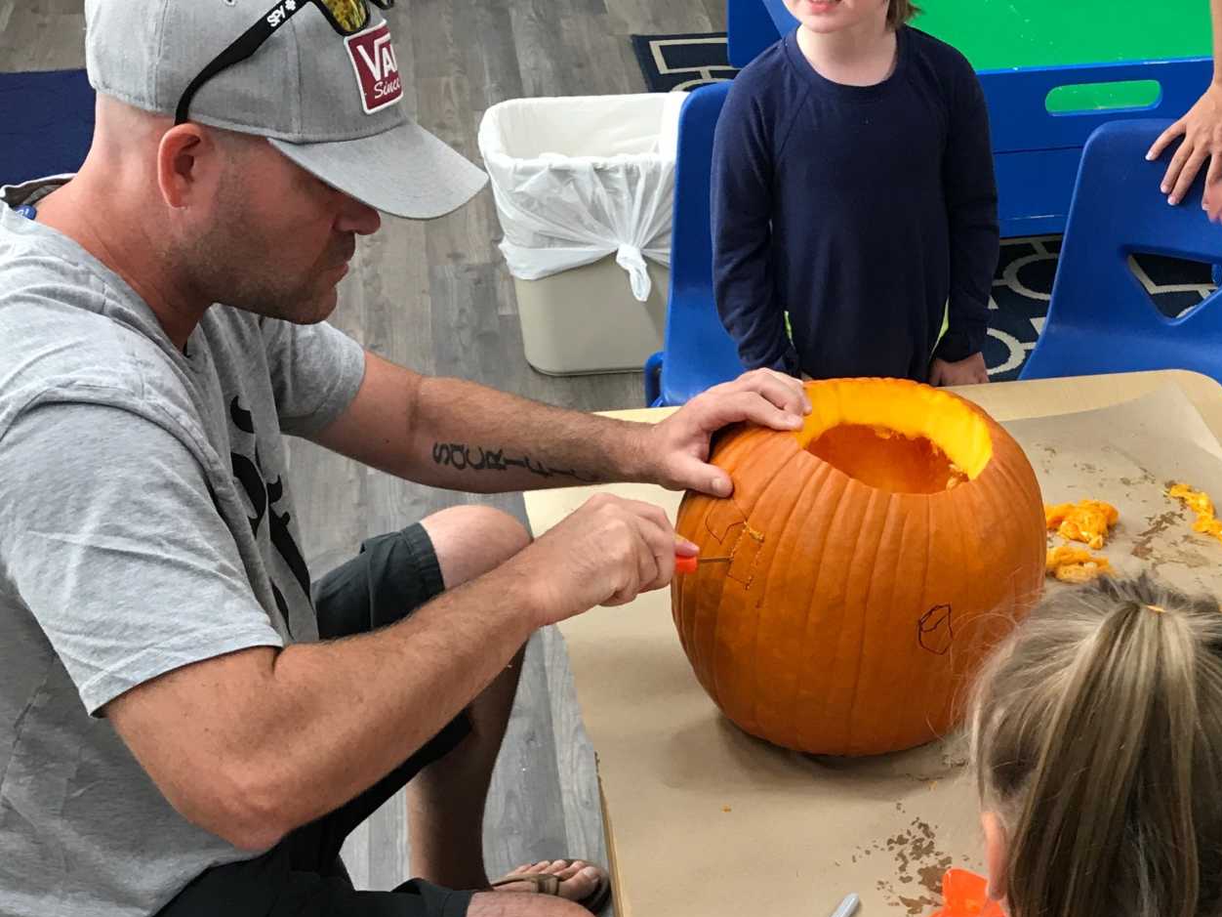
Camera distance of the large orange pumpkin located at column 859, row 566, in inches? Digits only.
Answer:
77.4
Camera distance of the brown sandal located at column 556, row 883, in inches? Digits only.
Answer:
97.2
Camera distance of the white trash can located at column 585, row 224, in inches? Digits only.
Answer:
134.0
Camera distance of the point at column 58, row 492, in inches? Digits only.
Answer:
66.7
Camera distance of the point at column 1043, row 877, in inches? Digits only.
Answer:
60.0
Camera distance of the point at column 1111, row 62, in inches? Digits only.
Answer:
143.7
